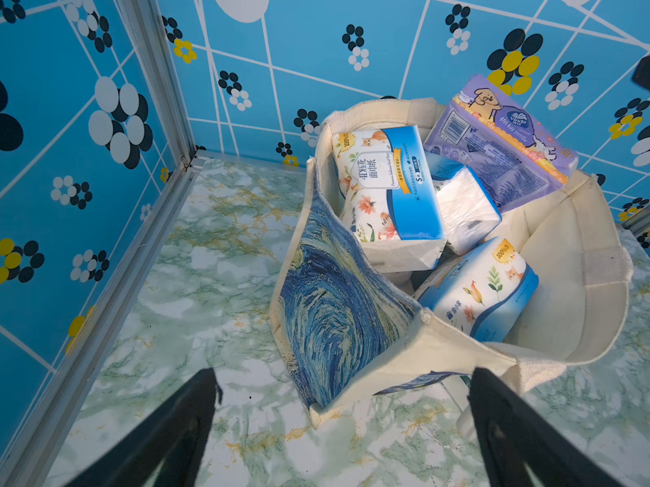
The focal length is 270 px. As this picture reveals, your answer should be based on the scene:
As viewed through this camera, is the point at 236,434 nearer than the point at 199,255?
Yes

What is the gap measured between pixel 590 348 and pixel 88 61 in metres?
0.64

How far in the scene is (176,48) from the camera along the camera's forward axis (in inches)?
19.28

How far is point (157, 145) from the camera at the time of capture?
549 mm

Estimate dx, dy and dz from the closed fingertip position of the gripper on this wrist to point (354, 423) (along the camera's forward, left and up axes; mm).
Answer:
(292, -37, -187)

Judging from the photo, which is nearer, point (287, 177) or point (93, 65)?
point (93, 65)

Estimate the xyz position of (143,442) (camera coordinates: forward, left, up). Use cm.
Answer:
(6.8, 4.2, -4.3)

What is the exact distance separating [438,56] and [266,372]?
568 millimetres

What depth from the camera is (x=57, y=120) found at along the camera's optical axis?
350mm

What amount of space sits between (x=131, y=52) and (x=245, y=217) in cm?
30.8

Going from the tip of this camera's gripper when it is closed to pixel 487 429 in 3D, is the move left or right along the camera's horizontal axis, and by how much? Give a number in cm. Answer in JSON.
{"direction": "right", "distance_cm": 4.6}

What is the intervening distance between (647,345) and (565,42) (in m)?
0.56

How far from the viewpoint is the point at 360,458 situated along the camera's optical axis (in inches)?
14.57

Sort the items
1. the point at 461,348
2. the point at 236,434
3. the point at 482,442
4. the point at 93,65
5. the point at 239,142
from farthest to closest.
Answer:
the point at 239,142 → the point at 93,65 → the point at 236,434 → the point at 461,348 → the point at 482,442

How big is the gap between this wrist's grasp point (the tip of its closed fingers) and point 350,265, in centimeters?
11.9

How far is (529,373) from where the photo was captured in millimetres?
169

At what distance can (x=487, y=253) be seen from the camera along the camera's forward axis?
28.0 centimetres

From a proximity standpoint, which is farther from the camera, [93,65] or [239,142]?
[239,142]

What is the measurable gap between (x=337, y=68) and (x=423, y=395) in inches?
21.38

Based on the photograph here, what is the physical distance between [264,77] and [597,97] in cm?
65.4

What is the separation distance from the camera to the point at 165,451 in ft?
0.25

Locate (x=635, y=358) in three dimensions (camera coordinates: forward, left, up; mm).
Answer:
(497, -588, -205)

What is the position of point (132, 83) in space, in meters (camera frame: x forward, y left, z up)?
(0.462, 0.323, 0.253)

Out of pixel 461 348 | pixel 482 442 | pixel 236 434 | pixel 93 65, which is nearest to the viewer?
pixel 482 442

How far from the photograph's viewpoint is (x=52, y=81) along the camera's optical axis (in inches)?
13.25

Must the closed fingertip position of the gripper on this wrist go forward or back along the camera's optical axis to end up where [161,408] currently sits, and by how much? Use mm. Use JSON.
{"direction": "back", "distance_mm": 20}

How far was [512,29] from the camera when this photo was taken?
0.42m
